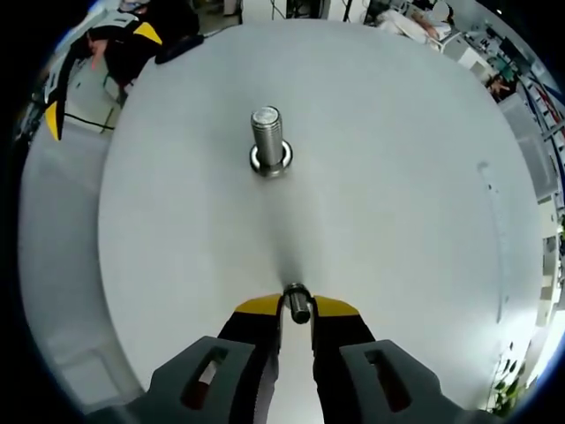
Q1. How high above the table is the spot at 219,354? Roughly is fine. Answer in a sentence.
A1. Measured up from the table, the spot at 219,354 is at 9 centimetres.

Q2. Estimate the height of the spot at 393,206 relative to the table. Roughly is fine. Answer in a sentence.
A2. Relative to the table, the height of the spot at 393,206 is 0 centimetres.

